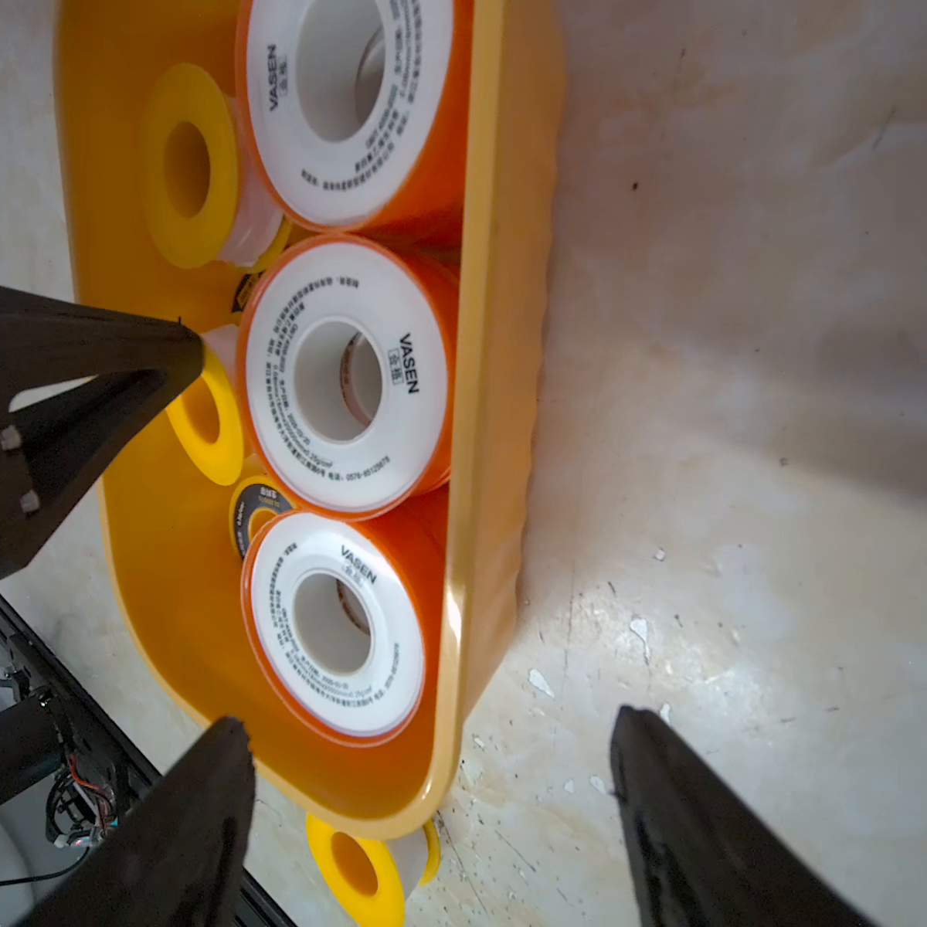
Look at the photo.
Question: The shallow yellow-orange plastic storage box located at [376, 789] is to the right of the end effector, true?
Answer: No

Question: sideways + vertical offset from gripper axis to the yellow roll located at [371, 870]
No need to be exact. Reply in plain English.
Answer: The in-plane displacement from the gripper axis to the yellow roll located at [371, 870] amounts to 0.03 meters to the left and 0.17 meters down.

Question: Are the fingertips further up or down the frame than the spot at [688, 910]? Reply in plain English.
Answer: The fingertips are further up in the frame.

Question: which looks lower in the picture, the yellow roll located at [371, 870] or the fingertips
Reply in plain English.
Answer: In the picture, the yellow roll located at [371, 870] appears lower than the fingertips.

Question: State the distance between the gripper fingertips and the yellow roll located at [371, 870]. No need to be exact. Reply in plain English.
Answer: The yellow roll located at [371, 870] is located 0.18 meters from the end effector's fingertips.

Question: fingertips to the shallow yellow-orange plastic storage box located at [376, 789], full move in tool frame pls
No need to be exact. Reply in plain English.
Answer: Using the gripper's own axes, the move from the fingertips to the shallow yellow-orange plastic storage box located at [376, 789] is 0.02 meters to the left, 0.07 meters down and 0.03 meters forward.

